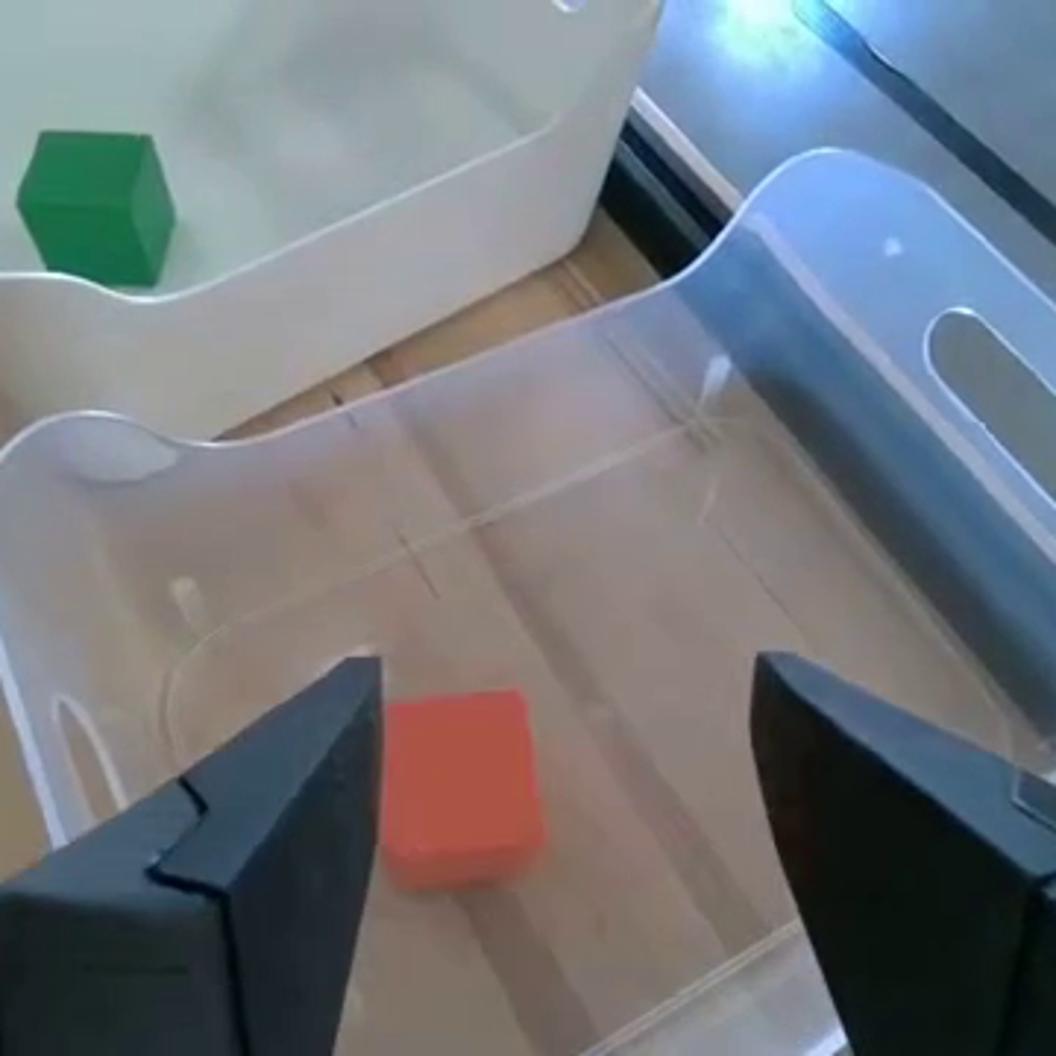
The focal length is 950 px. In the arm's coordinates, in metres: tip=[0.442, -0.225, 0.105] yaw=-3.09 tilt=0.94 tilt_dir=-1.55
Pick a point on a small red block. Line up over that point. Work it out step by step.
Small red block: pixel (459, 805)
Going straight down, the gripper lands at: (507, 902)
Gap right in the image ≈ -0.012 m
Gap up in the image ≈ 0.010 m
Image right, in the arm's axes = (cos(yaw), sin(yaw)) = (cos(-3.09), sin(-3.09)) = (-0.999, -0.052)
Image up, in the arm's axes = (-sin(yaw), cos(yaw)) = (0.052, -0.999)
Move = gap right * image right + gap up * image up = -0.012 * (-0.999, -0.052) + 0.010 * (0.052, -0.999) = (0.013, -0.009) m
Goal = tip + move = (0.442, -0.225) + (0.013, -0.009) = (0.455, -0.234) m
Length of the move = sqrt(0.013^2 + (-0.009)^2) = 0.016 m
Lined up already (within 0.02 m)? 0.016 < 0.02, so yes
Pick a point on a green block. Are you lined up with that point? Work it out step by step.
Green block: pixel (95, 189)
Going straight down, the gripper lands at: (507, 902)
Gap right in the image ≈ -0.116 m
Gap up in the image ≈ 0.177 m
Image right, in the arm's axes = (cos(yaw), sin(yaw)) = (cos(-3.09), sin(-3.09)) = (-0.999, -0.052)
Image up, in the arm's axes = (-sin(yaw), cos(yaw)) = (0.052, -0.999)
Move = gap right * image right + gap up * image up = -0.116 * (-0.999, -0.052) + 0.177 * (0.052, -0.999) = (0.125, -0.171) m
Goal = tip + move = (0.442, -0.225) + (0.125, -0.171) = (0.567, -0.396) m
Length of the move = sqrt(0.125^2 + (-0.171)^2) = 0.212 m
Lined up (within 0.02 m)? 0.212 >= 0.02, so no
